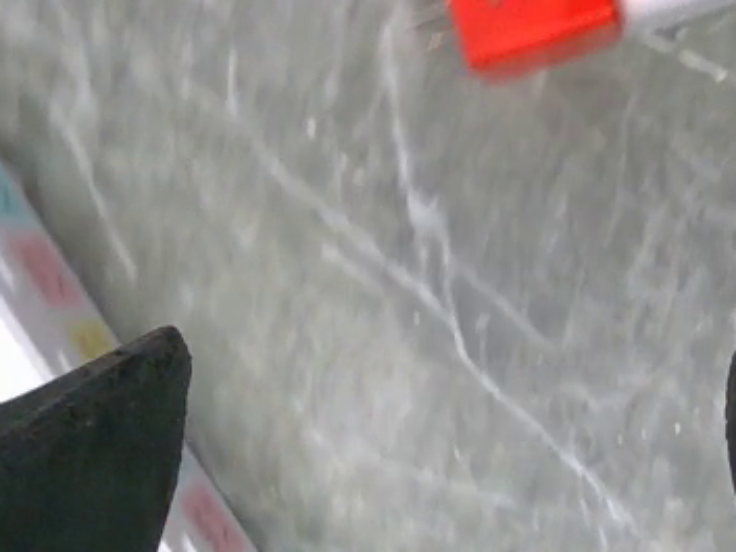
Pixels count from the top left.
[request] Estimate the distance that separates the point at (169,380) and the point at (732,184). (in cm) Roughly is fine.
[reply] The distance is about 31cm.
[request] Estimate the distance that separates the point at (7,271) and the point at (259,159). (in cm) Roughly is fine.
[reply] The distance is about 11cm.
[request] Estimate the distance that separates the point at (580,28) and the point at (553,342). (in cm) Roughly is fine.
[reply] The distance is about 14cm.
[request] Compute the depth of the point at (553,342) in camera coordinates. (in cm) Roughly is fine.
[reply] Close to 39cm.
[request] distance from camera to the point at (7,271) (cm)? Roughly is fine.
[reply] Looks like 36cm.
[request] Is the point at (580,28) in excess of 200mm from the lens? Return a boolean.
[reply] True
